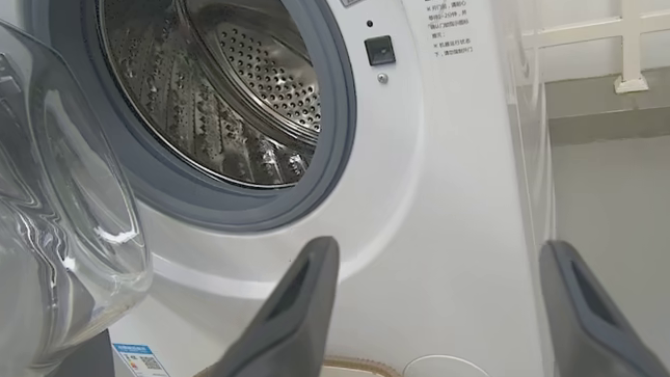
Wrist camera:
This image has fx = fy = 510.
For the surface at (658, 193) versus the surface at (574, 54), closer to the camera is the surface at (658, 193).
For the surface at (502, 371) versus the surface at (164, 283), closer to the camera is the surface at (502, 371).
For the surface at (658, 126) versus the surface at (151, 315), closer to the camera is the surface at (151, 315).
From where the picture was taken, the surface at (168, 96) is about 72.7 cm away.
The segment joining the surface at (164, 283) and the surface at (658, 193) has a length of 80.8 cm.
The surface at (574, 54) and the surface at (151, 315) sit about 97.0 cm from each other.
